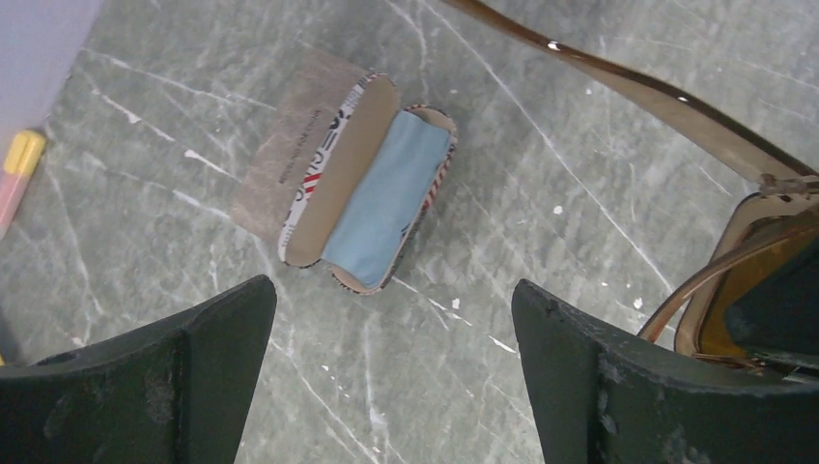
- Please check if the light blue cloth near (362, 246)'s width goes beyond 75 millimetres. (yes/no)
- No
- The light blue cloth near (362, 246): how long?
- Approximately 138 millimetres
